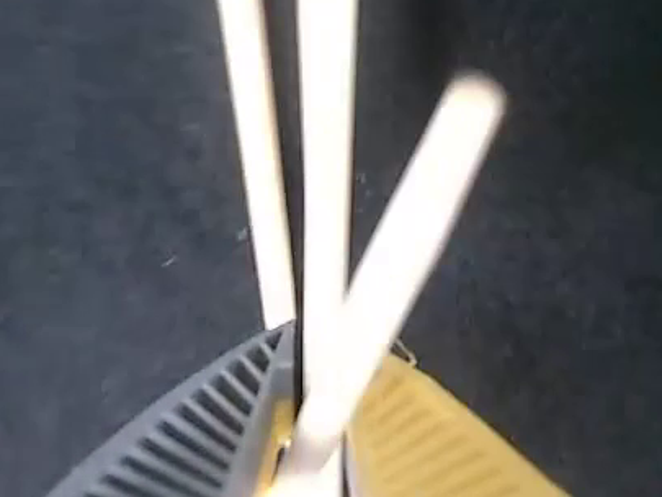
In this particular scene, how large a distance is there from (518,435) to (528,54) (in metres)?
0.08

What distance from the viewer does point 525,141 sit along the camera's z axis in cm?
13.0

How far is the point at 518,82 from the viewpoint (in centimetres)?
12.4

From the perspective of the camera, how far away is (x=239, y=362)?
12.1 cm

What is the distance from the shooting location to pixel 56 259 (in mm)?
142

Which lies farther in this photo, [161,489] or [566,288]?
[566,288]

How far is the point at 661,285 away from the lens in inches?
5.68

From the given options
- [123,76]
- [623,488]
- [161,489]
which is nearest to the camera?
[161,489]

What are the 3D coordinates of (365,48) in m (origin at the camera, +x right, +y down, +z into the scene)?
(0.006, -0.034, 0.123)

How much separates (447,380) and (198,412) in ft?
0.21

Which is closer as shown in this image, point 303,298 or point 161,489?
point 161,489

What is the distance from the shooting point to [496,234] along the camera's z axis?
13.9cm

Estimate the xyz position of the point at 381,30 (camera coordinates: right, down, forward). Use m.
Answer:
(0.008, -0.036, 0.122)

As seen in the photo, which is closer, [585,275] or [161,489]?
[161,489]

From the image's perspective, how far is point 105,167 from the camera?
13.4 centimetres

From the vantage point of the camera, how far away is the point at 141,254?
0.468ft

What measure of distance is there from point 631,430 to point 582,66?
8.3cm

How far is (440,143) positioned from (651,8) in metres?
0.04

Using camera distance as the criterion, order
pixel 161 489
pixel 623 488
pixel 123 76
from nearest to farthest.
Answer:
pixel 161 489 → pixel 123 76 → pixel 623 488

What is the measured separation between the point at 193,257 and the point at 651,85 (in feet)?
0.29

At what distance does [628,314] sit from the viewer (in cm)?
14.7

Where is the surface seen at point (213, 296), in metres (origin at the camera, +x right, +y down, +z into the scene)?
(-0.023, 0.010, 0.147)
